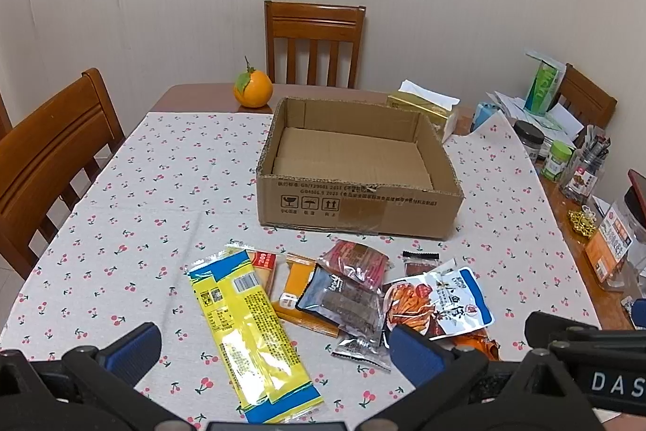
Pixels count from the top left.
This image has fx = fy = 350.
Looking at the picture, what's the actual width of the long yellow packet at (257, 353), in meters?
0.062 meters
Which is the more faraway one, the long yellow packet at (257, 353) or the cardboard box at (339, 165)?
the cardboard box
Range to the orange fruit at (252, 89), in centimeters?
65.0 centimeters
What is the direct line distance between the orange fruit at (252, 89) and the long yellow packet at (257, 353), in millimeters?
531 millimeters
